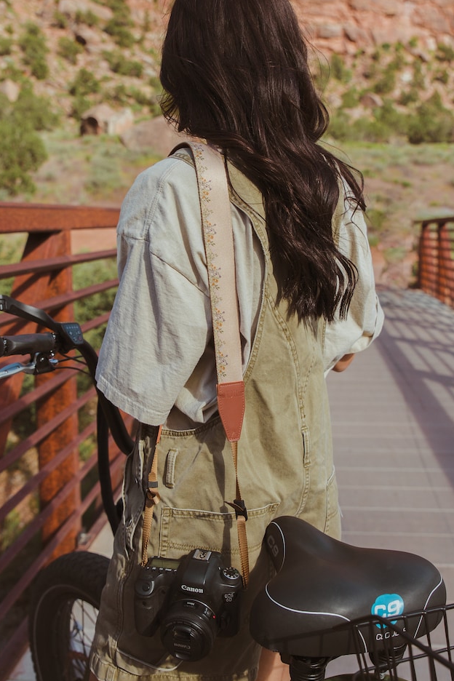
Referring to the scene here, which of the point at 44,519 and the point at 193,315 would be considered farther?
the point at 44,519

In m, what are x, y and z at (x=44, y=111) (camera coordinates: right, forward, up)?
(-10.33, 36.13, 12.91)

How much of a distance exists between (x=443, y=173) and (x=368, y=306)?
92.6ft

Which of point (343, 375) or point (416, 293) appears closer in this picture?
point (343, 375)

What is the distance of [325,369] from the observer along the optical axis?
1338 mm

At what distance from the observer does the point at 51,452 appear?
8.46 ft

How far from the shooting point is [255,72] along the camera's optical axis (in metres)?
1.06

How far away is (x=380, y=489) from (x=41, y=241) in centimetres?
201

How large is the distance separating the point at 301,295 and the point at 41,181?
25.1 meters

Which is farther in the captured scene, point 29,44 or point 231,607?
point 29,44

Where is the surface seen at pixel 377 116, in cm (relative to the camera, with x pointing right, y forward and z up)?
(1091, 4714, 1632)

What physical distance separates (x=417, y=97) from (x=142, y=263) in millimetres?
57267

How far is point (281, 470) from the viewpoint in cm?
114

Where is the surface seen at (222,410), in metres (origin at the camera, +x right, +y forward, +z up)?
(-0.01, 1.01, -0.11)

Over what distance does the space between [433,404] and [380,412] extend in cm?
39

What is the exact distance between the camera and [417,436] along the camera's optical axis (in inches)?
154

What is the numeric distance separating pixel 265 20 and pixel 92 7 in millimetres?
56702

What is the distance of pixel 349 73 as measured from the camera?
2149 inches

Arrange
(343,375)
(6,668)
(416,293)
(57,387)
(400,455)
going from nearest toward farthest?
(6,668)
(57,387)
(400,455)
(343,375)
(416,293)

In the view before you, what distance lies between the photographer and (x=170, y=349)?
101cm

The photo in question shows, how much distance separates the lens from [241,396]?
3.36 feet

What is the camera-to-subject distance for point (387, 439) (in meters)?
3.91

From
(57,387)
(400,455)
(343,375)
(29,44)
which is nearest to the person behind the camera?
(57,387)
